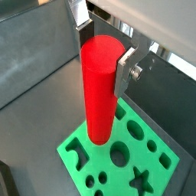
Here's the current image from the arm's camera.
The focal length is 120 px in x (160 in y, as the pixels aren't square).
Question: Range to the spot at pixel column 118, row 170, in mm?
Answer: I'd estimate 297 mm.

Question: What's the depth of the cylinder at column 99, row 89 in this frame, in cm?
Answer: Close to 13.6 cm.

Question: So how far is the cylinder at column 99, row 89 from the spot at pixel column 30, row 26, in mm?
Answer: That's roughly 470 mm.

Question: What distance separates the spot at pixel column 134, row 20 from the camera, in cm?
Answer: It's 7.4 cm away.

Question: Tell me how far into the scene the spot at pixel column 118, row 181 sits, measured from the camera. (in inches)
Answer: 11.2 in or so.

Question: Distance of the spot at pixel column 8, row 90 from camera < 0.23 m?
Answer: no

